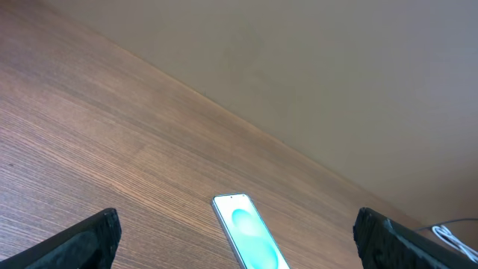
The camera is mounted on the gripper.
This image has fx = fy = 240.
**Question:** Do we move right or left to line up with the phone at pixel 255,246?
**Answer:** right

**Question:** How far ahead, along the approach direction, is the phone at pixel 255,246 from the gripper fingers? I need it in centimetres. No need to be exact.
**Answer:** 15

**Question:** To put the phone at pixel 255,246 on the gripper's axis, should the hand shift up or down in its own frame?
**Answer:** down

